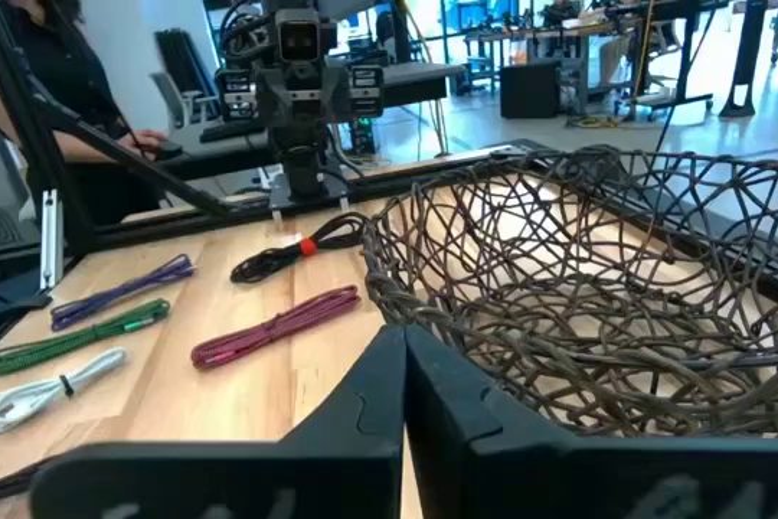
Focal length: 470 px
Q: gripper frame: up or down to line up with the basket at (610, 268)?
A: In the gripper frame, the vertical direction toward the basket at (610, 268) is down.
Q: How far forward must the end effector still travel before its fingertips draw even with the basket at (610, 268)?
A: The remaining forward travel before the fingers are even with the basket at (610, 268) is 31.1 centimetres.
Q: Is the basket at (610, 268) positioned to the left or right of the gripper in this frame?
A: In this image, the basket at (610, 268) sits on the gripper's right.
